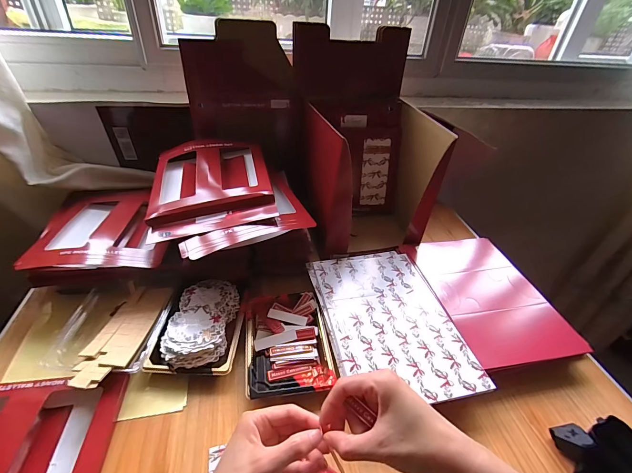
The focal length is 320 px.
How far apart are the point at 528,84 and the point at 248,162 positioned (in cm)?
76.2

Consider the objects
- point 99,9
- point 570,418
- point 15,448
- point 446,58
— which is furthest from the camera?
point 99,9

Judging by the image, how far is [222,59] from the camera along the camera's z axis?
588 mm

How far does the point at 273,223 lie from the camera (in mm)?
496

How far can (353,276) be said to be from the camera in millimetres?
547

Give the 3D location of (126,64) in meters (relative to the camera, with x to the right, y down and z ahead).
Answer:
(-0.391, -0.356, 0.669)

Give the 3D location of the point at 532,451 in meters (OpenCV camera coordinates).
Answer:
(0.252, 0.250, 0.377)

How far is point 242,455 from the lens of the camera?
0.296 m

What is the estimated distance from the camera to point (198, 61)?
23.14 inches

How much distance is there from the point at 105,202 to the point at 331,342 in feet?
1.683

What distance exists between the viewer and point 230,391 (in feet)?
1.359

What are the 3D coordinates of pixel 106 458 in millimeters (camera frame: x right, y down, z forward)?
(-224, 238, 347)

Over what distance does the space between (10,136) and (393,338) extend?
700 millimetres

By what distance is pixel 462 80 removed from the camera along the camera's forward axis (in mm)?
808

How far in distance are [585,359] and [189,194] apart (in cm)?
65.4

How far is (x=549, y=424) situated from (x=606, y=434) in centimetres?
5.5

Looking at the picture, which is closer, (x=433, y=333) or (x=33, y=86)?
(x=433, y=333)

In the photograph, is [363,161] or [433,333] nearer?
[433,333]

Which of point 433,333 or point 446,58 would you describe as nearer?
point 433,333

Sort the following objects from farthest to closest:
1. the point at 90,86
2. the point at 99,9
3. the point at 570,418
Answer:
1. the point at 99,9
2. the point at 90,86
3. the point at 570,418

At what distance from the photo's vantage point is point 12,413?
36.4 centimetres

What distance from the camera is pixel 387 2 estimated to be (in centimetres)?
109.8

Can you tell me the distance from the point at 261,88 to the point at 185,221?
0.312 m
